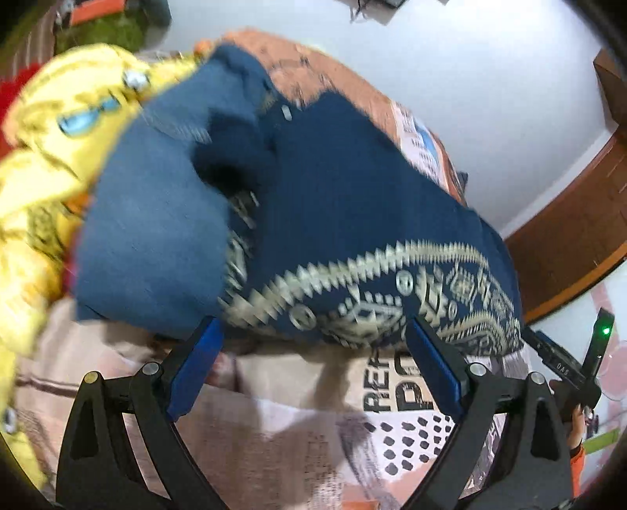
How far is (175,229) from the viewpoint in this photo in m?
0.117

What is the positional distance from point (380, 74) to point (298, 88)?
971 mm

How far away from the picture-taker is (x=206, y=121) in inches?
6.13

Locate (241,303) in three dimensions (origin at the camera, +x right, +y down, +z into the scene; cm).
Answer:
(-4.0, 2.8, 12.7)

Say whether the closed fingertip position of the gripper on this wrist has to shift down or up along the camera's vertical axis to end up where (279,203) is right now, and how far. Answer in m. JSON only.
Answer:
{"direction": "up", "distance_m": 0.064}

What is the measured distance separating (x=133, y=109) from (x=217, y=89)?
0.417 ft

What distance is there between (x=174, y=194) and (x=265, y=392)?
14.1 cm

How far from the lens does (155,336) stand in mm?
150

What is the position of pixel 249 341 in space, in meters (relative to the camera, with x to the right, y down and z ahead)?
(-0.047, 0.063, 0.159)

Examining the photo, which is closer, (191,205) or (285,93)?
(191,205)

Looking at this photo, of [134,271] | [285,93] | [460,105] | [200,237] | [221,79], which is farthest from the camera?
[460,105]

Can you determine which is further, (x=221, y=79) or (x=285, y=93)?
(x=285, y=93)

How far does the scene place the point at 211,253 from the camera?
5.00 inches

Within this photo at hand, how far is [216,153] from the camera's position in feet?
0.461

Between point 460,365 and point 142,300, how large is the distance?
0.500 ft

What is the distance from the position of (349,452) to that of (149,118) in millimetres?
274

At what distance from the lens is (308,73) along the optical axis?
1.204ft

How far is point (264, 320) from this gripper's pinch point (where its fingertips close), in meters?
0.028

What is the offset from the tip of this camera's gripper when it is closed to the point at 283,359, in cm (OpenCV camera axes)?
(-2.2, 4.1, 2.9)

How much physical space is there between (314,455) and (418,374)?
0.109 metres

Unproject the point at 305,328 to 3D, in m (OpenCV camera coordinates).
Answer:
(-0.005, 0.045, 0.137)

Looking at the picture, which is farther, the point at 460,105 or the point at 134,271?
the point at 460,105

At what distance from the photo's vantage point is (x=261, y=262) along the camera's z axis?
0.426ft

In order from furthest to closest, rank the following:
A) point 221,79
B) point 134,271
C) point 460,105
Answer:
point 460,105 → point 221,79 → point 134,271

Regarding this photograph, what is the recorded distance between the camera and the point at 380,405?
149 millimetres

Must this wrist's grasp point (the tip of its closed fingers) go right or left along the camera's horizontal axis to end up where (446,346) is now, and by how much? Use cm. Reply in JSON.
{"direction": "right", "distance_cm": 5.3}

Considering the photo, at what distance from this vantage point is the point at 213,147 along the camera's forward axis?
14.1 cm
